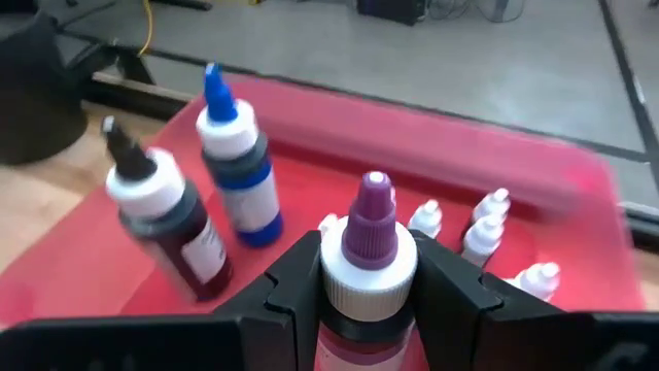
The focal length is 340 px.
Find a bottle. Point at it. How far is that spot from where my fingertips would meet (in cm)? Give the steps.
Where the fingertips would meet: at (368, 243), depth: about 10.9 cm
Bottle: at (163, 215), depth: about 14.3 cm
Forward = object depth - fingertip depth = 14.3 - 10.9 = 3.4 cm
Right of the fingertips: about -8.5 cm
Down from the fingertips: about -0.6 cm
Distance = sqrt(forward^2 + right^2 + down^2) = sqrt(3.4^2 + (-8.5)^2 + (-0.6)^2) = 9.2 cm
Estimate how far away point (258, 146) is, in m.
0.17
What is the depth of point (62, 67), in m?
0.27
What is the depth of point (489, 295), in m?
0.06
